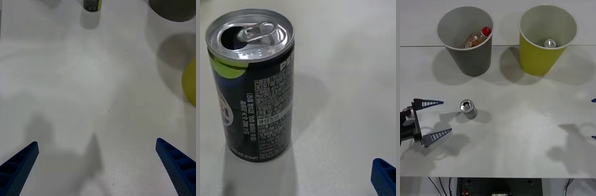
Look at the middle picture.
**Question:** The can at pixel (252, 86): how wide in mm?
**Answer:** 49

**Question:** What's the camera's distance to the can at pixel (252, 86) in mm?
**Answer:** 179

